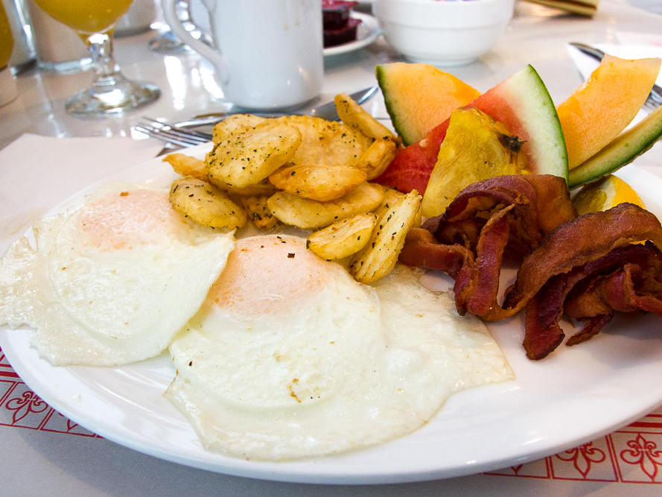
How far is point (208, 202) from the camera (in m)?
0.28
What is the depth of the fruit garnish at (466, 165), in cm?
30.2
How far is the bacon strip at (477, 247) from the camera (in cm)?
26.3
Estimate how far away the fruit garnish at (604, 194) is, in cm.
29.0
